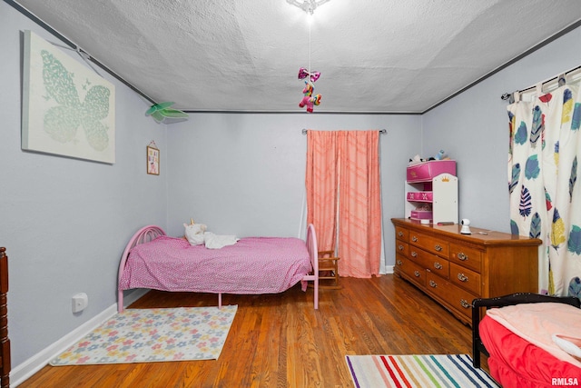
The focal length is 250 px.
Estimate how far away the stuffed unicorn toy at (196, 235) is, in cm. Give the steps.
Endpoints: (184, 231), (206, 231)
True size ≈ 27.9 cm
Apparent size = 206 - 184 = 22 px
Distance from the camera = focal length × true size / apparent size = 250 × 27.9 / 22 = 317.0 cm
